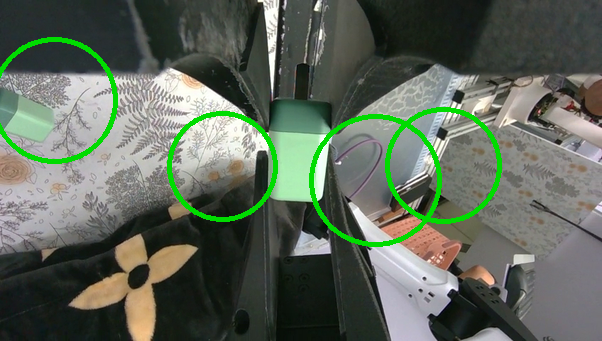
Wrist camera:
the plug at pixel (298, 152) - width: 2.6 centimeters.
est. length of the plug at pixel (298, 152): 4.5 centimeters.
